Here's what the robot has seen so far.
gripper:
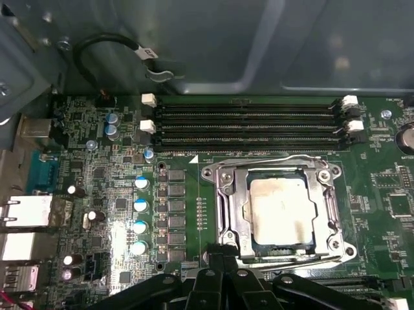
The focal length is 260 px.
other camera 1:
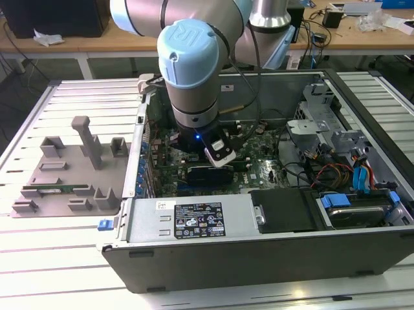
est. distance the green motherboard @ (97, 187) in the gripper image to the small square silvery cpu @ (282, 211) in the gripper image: 12.7 centimeters
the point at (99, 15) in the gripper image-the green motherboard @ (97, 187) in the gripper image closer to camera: The point at (99, 15) in the gripper image
